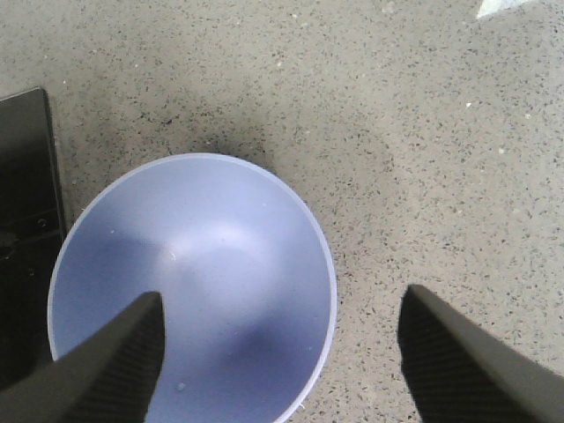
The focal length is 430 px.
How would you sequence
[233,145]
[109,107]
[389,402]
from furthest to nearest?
[109,107]
[233,145]
[389,402]

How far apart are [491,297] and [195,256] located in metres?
0.188

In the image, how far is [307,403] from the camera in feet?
0.867

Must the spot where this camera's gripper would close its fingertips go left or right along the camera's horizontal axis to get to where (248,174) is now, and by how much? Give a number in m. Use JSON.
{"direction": "left", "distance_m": 0.021}

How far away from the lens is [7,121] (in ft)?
1.115

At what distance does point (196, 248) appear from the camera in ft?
0.947

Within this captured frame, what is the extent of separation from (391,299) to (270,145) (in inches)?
5.22

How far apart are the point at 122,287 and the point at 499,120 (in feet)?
0.879

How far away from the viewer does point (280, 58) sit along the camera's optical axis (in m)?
0.324

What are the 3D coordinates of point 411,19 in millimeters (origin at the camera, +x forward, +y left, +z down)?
(317, -92, -133)

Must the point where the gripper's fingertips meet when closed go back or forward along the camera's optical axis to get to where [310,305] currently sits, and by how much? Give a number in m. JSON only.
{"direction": "forward", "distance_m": 0.122}

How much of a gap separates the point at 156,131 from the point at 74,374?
0.880ft

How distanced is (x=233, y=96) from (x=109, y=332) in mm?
255

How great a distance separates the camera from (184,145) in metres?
0.317

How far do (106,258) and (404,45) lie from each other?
249mm

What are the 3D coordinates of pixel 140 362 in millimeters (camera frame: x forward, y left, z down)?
(97, 32, 36)

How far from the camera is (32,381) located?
0.242 ft

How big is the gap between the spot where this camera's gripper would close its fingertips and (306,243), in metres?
0.123

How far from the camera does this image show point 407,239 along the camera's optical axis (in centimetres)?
27.9

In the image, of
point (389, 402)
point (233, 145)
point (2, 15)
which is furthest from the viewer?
point (2, 15)

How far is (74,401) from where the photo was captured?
6.9 centimetres

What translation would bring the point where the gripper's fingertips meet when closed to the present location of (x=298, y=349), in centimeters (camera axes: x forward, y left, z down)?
(11.6, -0.6, 4.7)

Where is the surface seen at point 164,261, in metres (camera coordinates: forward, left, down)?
(0.287, 0.080, 0.039)

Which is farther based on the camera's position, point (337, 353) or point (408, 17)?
point (408, 17)

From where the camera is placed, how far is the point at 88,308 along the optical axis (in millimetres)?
249

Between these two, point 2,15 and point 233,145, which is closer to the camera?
point 233,145

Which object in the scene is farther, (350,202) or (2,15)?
(2,15)
